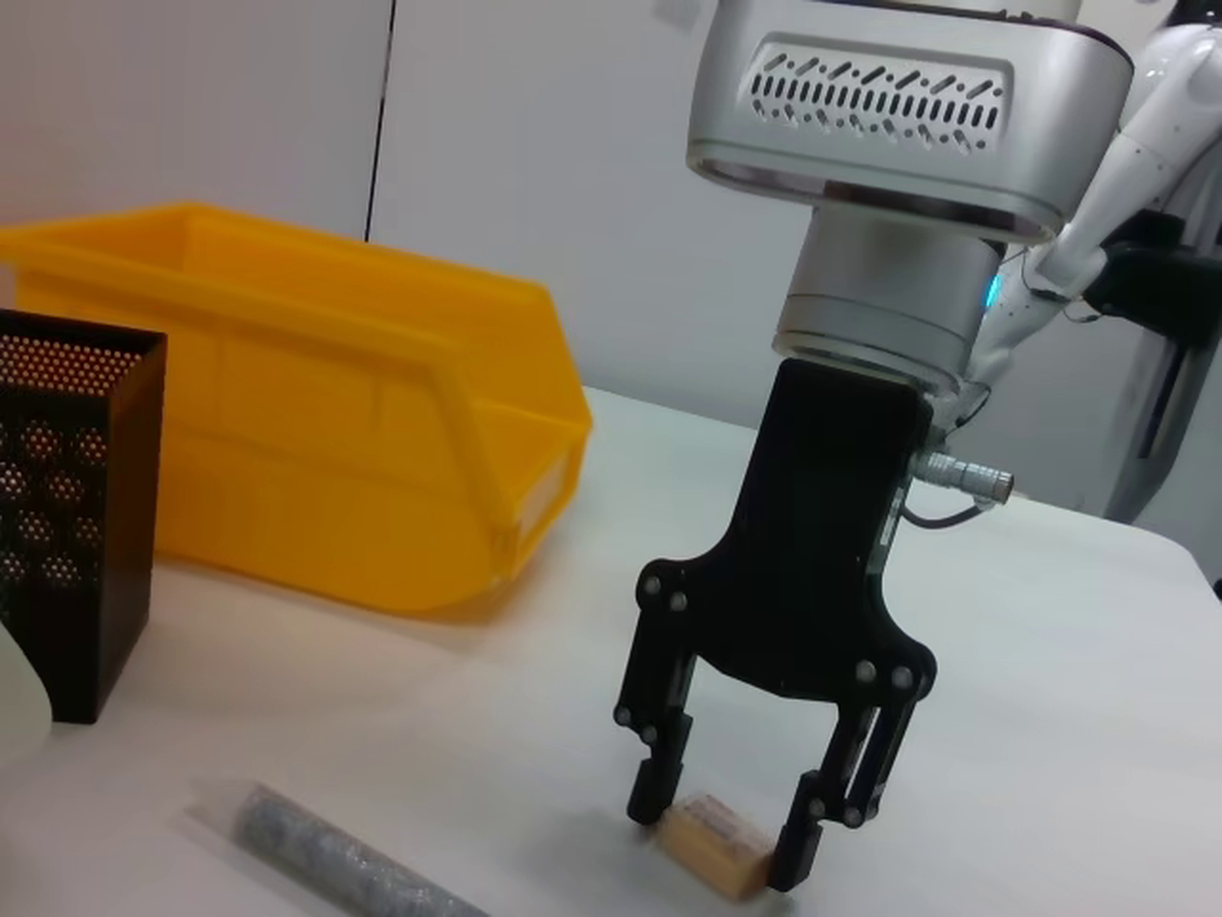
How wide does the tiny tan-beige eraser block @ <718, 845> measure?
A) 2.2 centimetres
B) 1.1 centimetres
A
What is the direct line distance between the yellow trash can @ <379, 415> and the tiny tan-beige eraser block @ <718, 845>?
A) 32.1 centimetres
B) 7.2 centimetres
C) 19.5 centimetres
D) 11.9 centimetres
C
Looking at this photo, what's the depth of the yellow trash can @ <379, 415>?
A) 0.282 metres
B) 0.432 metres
B
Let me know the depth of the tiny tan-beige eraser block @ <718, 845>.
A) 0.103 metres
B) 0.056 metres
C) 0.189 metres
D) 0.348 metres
D
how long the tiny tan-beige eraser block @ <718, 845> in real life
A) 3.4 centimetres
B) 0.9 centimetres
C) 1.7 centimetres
A
